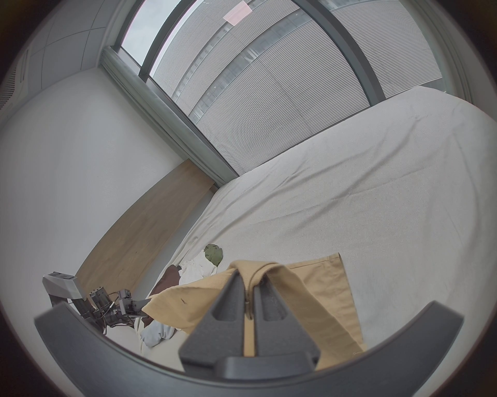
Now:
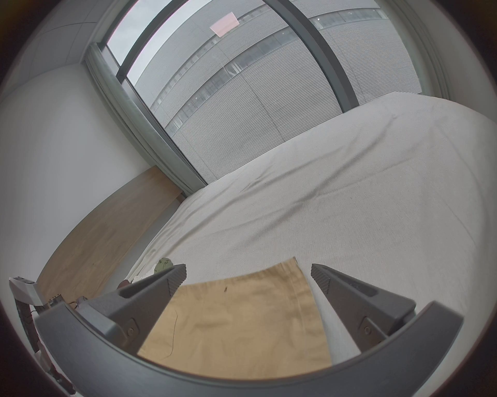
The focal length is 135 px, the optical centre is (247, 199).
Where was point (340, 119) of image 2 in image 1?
[368, 114]
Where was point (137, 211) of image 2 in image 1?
[175, 202]
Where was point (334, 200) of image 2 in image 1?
[363, 199]
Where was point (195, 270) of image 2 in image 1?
[247, 253]
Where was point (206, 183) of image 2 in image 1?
[237, 173]
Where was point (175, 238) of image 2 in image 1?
[218, 226]
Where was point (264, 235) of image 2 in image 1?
[307, 225]
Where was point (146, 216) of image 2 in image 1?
[184, 206]
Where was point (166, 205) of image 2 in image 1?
[201, 195]
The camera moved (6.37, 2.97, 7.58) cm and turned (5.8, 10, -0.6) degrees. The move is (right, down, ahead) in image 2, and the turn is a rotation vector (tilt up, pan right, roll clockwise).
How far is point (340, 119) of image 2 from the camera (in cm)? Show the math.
In image 1: (368, 114)
Lens distortion: too large to triangulate
Estimated depth ≈ 55.1 cm
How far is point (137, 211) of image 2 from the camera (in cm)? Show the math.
In image 1: (175, 202)
Lens distortion: too large to triangulate
Estimated depth ≈ 87.5 cm
